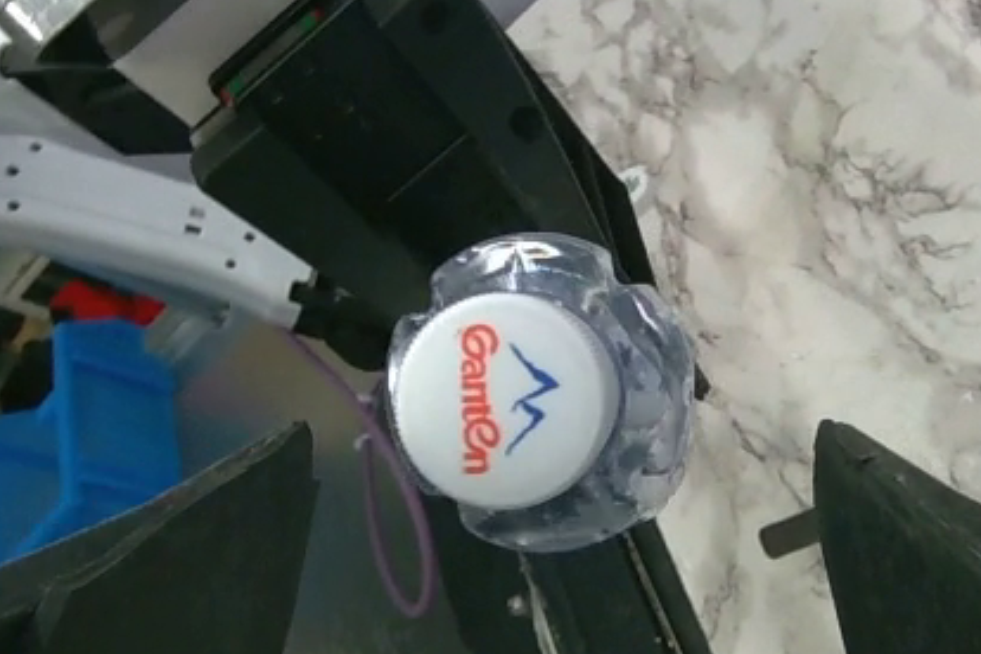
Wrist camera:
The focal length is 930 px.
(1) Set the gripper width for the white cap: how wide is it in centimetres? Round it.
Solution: 3 cm
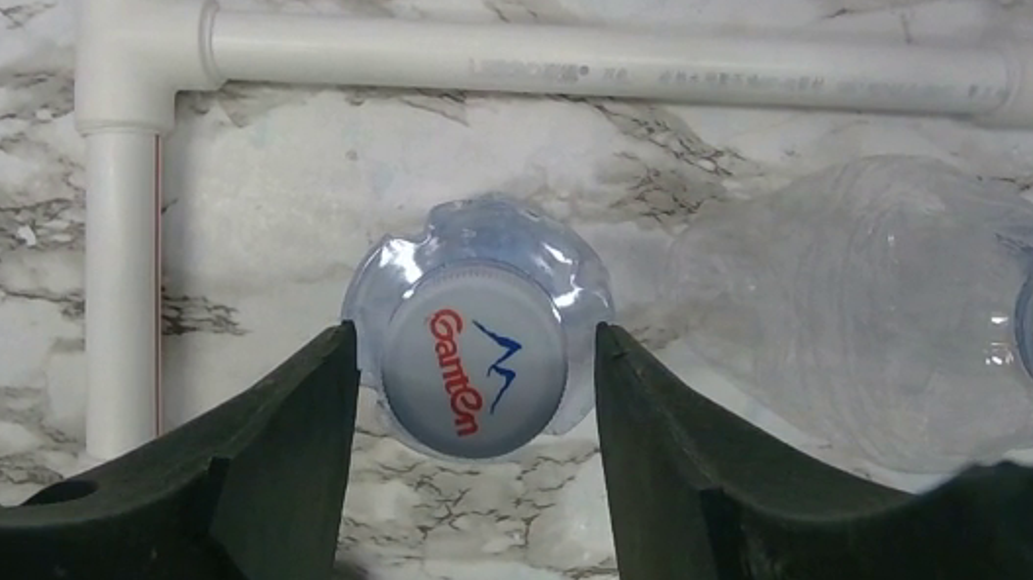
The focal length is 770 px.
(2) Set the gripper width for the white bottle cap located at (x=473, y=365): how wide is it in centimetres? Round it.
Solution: 3 cm
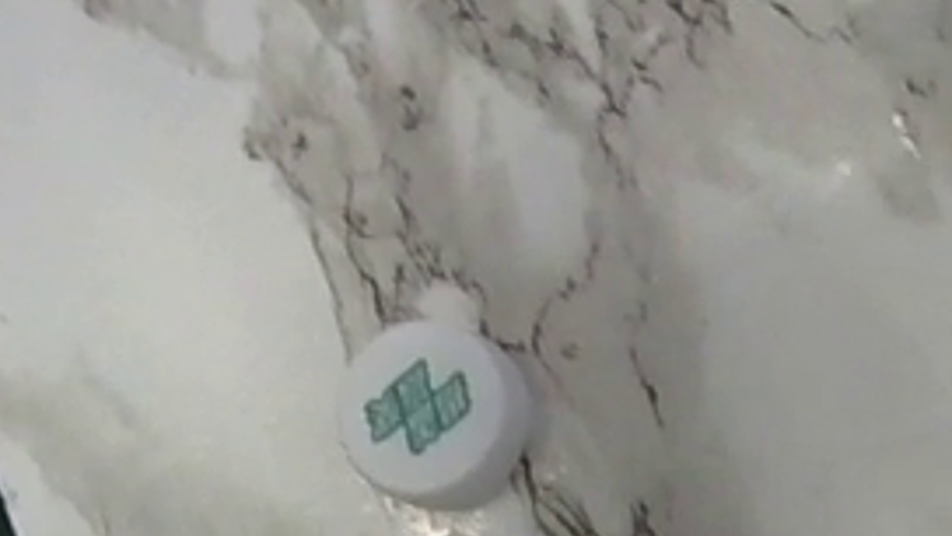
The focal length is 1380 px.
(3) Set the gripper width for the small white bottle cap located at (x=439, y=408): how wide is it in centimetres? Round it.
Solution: 3 cm
